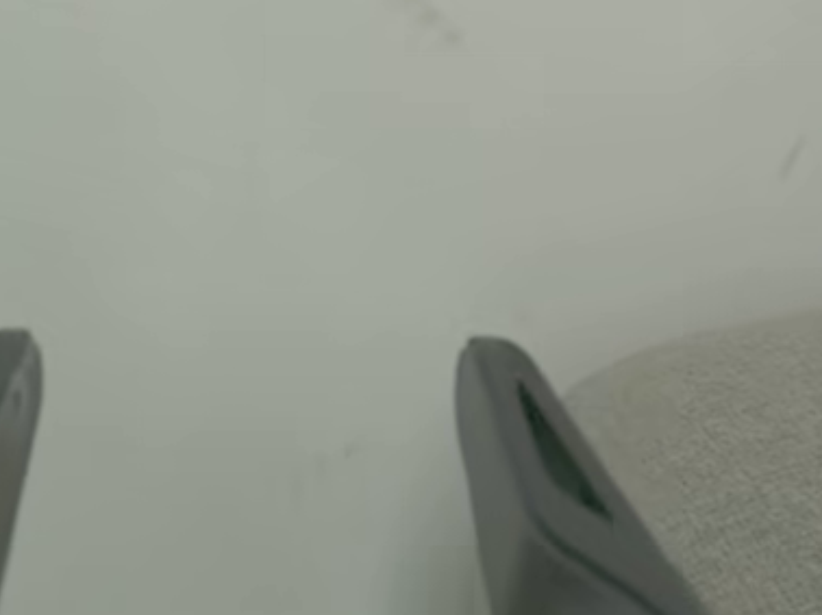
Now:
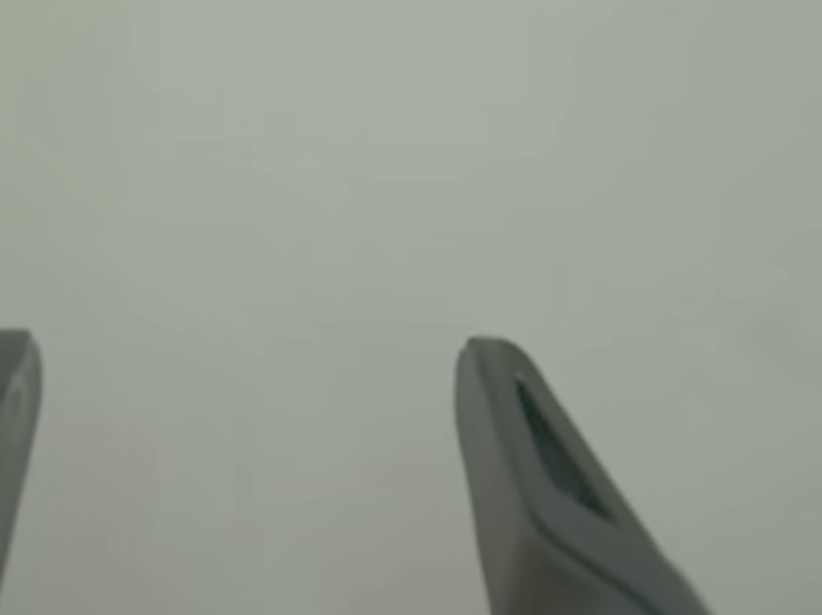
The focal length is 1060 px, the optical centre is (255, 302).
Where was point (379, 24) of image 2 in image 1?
out of view
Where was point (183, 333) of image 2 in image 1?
out of view
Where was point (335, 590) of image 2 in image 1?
out of view
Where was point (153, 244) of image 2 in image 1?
out of view
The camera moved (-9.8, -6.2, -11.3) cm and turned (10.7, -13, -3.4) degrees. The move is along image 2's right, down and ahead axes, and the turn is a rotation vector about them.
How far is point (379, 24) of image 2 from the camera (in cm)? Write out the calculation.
Match in image 1: out of view, so can't triangulate
Depth: about 55.2 cm
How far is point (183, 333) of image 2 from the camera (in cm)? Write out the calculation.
Match in image 1: out of view, so can't triangulate
Depth: about 62.3 cm
